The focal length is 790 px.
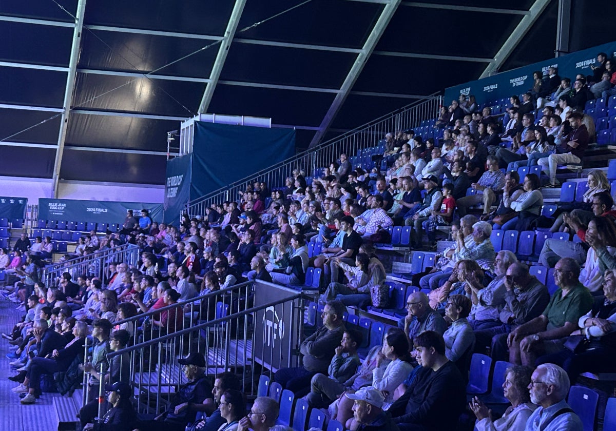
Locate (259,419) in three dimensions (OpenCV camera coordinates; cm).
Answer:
(-30, 126, 486)

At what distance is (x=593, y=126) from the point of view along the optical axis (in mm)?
10680

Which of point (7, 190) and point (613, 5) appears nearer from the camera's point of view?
point (613, 5)

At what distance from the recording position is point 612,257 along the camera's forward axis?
582 centimetres

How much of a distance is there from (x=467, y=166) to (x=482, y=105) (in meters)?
6.52

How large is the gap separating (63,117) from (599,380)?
16754 millimetres

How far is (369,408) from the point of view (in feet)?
14.8

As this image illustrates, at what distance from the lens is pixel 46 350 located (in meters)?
9.59

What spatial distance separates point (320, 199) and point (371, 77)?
6.17 metres

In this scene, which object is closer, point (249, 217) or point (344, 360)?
point (344, 360)

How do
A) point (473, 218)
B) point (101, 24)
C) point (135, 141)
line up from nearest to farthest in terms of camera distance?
point (473, 218), point (101, 24), point (135, 141)

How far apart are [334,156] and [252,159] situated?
2.25 metres

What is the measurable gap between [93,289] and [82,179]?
33.1 ft

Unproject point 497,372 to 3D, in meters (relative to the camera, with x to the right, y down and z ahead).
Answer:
(1.24, 1.02, 5.14)

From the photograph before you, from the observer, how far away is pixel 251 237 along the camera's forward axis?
1291cm

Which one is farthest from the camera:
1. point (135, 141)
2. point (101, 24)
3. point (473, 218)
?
point (135, 141)

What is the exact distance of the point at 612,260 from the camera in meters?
5.79

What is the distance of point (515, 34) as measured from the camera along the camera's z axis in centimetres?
1781

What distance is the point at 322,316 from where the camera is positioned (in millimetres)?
7406

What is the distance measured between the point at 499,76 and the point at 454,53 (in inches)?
69.8

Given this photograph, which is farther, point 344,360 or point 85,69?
point 85,69

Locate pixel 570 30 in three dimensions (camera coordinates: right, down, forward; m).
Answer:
(5.34, -3.78, 15.99)

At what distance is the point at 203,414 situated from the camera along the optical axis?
675 cm
